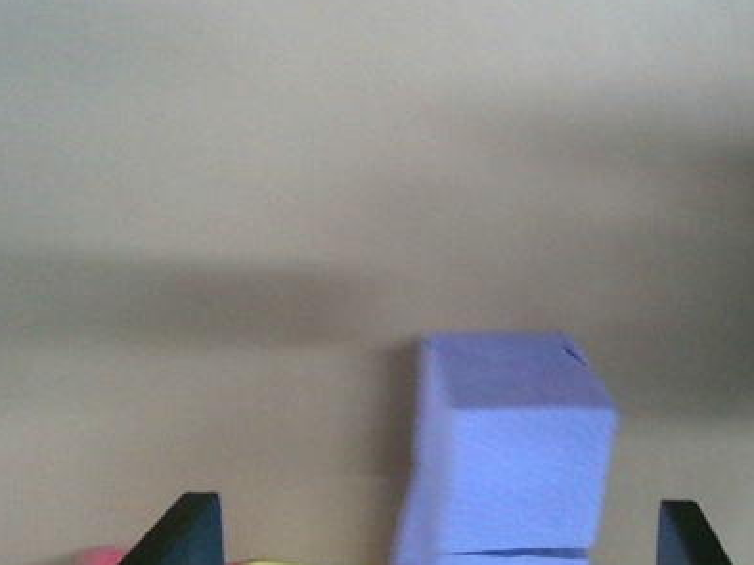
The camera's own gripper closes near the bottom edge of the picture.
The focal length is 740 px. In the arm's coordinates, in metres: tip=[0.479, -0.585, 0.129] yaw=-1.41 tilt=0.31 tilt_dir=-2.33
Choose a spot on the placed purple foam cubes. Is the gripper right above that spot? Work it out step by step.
Placed purple foam cubes: at (500, 498)
Spot straight below the gripper: (393, 301)
Error right in the image ≈ 0.029 m
Error up in the image ≈ -0.051 m
Image right, in the arm's axes = (cos(yaw), sin(yaw)) = (cos(-1.41), sin(-1.41)) = (0.160, -0.987)
Image up, in the arm's axes = (-sin(yaw), cos(yaw)) = (0.987, 0.160)
Move = error right * image right + error up * image up = 0.029 * (0.160, -0.987) + (-0.051) * (0.987, 0.160) = (-0.046, -0.037) m
Target = tip + move = (0.479, -0.585) + (-0.046, -0.037) = (0.433, -0.622) m
Distance to move = sqrt((-0.046)^2 + (-0.037)^2) = 0.059 m
Lined up (within 0.02 m)? 0.059 >= 0.02, so no
